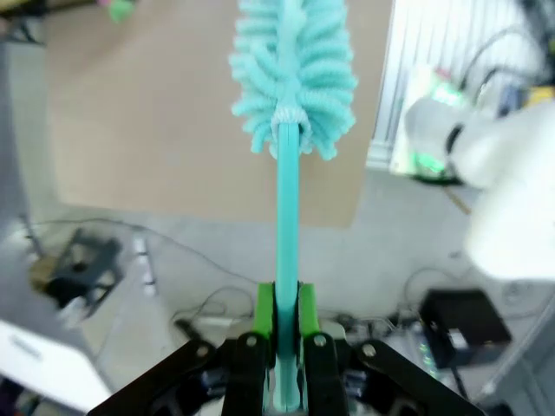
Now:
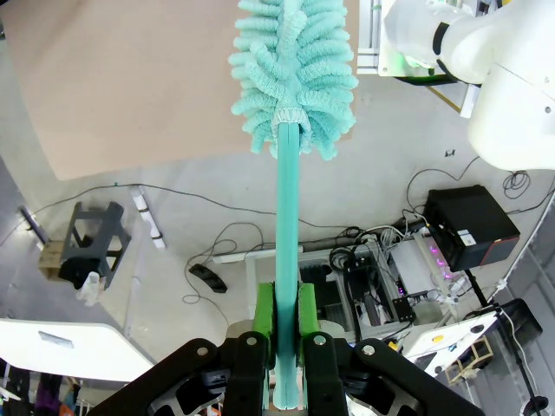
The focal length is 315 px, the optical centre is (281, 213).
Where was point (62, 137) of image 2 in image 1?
[75, 162]
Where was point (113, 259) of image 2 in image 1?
[102, 291]
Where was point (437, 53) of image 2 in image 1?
[449, 153]
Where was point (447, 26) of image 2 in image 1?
[462, 127]
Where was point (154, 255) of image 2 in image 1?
[143, 299]
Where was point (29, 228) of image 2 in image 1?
[27, 236]
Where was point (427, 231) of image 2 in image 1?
[419, 330]
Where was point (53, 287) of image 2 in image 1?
[36, 299]
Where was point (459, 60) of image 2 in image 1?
[470, 162]
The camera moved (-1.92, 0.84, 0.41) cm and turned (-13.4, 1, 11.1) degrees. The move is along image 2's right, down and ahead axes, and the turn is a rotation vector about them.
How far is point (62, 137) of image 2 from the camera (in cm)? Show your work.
Match in image 1: (75, 162)
Lens distortion: too large to triangulate
Estimated depth ~ 47.7 cm
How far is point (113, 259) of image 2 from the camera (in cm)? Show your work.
Match in image 1: (102, 291)
Lens distortion: too large to triangulate
Estimated depth ~ 175.8 cm
